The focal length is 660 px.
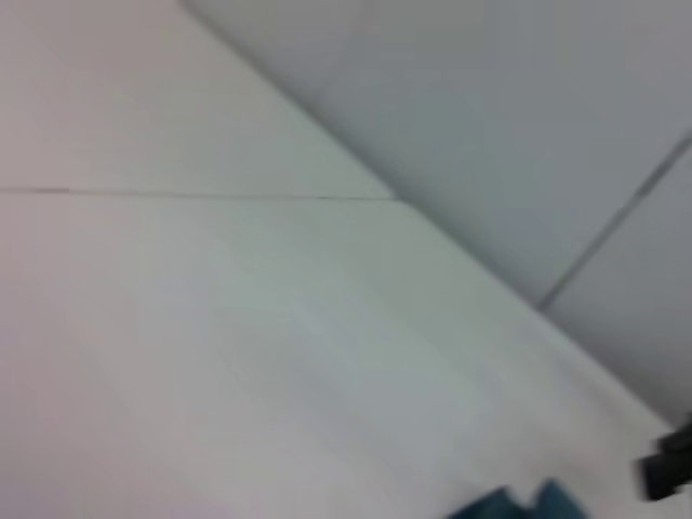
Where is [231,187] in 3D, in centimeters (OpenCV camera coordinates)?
(-8.5, -6.1, 52.2)

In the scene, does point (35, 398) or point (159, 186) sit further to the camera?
point (159, 186)

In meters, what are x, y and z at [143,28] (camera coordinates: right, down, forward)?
(-0.213, -0.257, 0.725)

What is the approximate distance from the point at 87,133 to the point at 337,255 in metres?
0.20

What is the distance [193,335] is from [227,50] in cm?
59.9

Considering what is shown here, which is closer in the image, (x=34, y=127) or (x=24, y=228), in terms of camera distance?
(x=24, y=228)

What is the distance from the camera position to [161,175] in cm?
47.0

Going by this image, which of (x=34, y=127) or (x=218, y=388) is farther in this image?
(x=34, y=127)

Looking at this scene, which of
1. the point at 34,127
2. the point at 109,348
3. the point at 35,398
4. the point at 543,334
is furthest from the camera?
the point at 543,334

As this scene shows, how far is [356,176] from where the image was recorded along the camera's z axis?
733 mm

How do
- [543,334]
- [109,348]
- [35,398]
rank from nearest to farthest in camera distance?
[35,398]
[109,348]
[543,334]

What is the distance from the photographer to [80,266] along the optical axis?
338 mm

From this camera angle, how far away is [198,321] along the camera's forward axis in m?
0.35

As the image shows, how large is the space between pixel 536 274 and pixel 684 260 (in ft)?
0.48

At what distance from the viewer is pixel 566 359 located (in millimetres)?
632

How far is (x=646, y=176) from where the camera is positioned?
678 millimetres

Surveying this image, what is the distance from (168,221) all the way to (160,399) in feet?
0.53

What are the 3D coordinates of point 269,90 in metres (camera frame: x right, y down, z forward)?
(-0.085, -0.214, 0.814)

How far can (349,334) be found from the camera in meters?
0.44

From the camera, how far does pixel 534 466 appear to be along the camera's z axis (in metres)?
0.43

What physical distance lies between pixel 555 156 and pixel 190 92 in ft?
1.28

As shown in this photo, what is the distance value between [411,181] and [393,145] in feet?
0.17

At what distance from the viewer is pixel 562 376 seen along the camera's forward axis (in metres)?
0.59
